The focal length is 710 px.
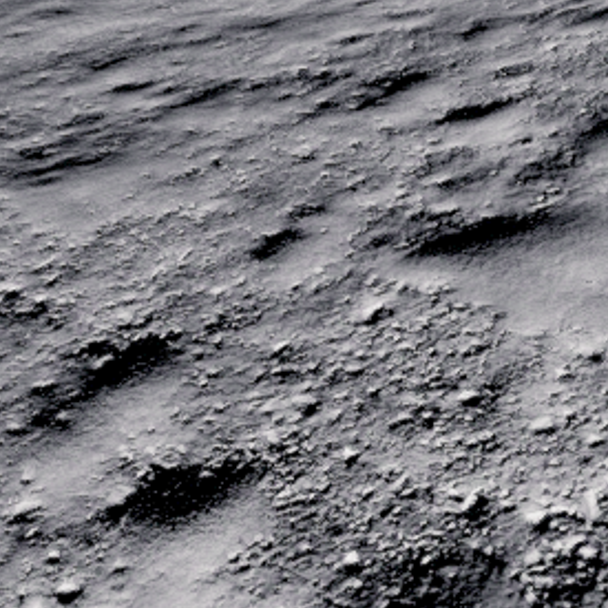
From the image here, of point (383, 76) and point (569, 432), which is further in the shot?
point (383, 76)

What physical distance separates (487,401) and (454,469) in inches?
16.3

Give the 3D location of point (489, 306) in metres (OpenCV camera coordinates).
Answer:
(1.01, -0.02, 3.99)

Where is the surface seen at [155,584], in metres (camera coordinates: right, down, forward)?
(-0.61, 1.11, 3.12)

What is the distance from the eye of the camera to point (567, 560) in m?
2.83

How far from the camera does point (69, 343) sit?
4.44 metres

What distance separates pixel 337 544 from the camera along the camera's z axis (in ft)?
10.1

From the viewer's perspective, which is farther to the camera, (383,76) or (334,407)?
(383,76)

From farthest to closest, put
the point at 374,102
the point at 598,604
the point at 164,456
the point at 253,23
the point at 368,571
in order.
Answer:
the point at 253,23
the point at 374,102
the point at 164,456
the point at 368,571
the point at 598,604

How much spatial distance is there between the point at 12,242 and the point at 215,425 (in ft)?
9.25

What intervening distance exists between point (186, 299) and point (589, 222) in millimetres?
2550

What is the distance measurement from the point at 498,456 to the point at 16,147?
5.86m

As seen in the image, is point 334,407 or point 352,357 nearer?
point 334,407

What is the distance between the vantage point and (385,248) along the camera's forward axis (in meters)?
4.66

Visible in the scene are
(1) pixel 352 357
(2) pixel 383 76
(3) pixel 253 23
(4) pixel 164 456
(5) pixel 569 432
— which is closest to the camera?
(5) pixel 569 432

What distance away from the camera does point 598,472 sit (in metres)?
3.07

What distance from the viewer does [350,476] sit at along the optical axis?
3.32m

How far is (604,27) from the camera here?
6718 millimetres

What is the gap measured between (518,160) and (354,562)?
329cm

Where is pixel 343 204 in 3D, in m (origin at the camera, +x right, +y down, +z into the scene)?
(0.29, -0.75, 5.19)

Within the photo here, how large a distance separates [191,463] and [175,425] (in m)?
0.27

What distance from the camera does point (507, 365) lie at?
362 centimetres

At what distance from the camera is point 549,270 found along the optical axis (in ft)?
13.5
